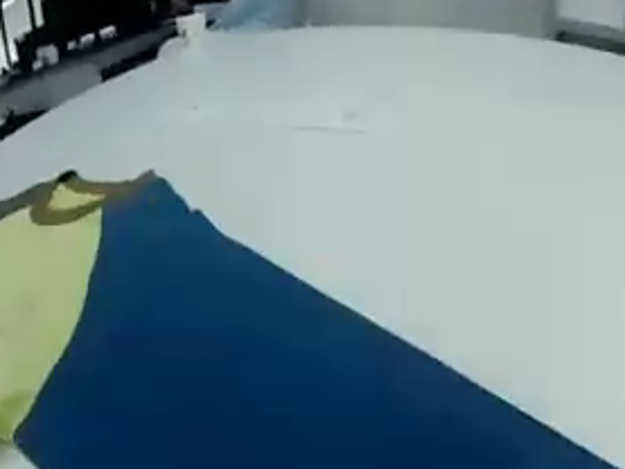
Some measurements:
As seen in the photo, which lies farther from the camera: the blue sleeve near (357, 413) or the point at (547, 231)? the point at (547, 231)
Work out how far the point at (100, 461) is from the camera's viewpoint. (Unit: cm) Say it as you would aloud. fifteen centimetres
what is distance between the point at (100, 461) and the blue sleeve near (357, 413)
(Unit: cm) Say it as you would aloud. ten centimetres
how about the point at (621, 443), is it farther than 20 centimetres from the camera nope
